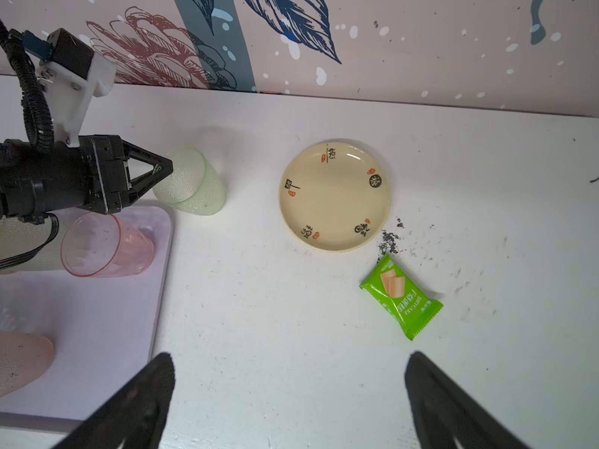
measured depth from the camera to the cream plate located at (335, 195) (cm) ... 36.0
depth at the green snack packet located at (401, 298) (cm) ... 30.5
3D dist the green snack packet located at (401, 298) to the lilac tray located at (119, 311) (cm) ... 36.8
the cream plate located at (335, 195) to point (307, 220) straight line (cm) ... 5.3
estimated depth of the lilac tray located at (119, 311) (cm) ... 33.6
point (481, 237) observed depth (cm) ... 33.5
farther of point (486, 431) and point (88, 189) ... point (88, 189)
